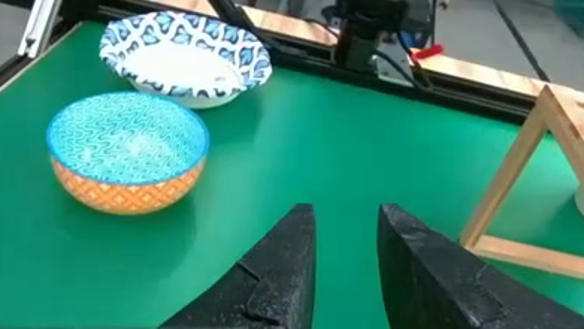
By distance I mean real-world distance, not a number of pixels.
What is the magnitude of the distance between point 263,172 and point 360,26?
26.2 centimetres

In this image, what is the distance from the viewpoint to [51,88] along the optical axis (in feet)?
1.675

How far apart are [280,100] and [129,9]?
0.274 m

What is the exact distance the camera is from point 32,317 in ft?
1.031

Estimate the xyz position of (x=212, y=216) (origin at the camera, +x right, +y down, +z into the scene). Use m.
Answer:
(-0.066, 0.043, 0.416)

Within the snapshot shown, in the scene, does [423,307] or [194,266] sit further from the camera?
[194,266]

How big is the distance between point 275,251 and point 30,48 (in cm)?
58.0

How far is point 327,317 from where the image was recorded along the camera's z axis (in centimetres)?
35.9

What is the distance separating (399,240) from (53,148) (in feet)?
1.070

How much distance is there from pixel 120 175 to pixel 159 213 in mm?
47

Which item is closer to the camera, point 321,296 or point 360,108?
point 321,296

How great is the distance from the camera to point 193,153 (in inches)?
16.42

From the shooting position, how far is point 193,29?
617 mm

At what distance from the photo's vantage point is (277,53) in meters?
0.657

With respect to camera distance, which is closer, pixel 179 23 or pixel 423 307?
pixel 423 307

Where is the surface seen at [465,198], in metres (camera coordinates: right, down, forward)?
(0.184, 0.035, 0.510)

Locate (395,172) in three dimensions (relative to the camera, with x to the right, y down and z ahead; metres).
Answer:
(0.111, 0.009, 0.520)

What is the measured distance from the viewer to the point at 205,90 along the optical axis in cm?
48.8

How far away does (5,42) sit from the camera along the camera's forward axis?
2.150 m

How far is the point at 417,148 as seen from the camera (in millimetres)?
569

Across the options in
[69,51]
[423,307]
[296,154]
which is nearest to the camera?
[423,307]

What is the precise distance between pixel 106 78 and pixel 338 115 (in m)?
0.269

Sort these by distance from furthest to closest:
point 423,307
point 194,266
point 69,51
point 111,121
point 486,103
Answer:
point 486,103 → point 69,51 → point 111,121 → point 194,266 → point 423,307
